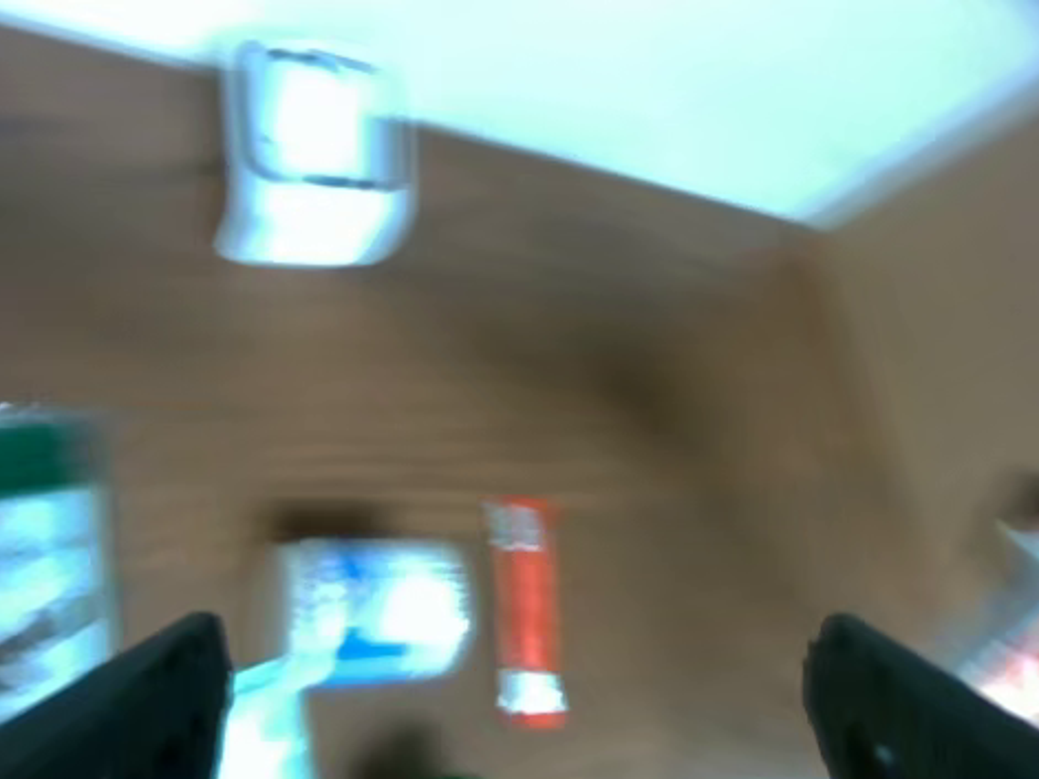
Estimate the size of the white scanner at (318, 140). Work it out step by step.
Actual size ≈ 13.8 cm
Endpoints: (315, 266), (321, 48)
Apparent size = √((321 - 315)² + (266 - 48)²) = 218 px
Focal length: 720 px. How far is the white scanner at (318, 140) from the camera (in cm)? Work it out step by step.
Distance = focal length × actual size / apparent size = 720 × 13.8 / 218 = 45.6 cm
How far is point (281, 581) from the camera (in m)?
0.41
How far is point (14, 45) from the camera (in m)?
0.42
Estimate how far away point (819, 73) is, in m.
0.69
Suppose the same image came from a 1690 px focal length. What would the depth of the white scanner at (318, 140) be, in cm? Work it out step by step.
Distance = focal length × actual size / apparent size = 1690 × 13.8 / 218 = 107.0 cm
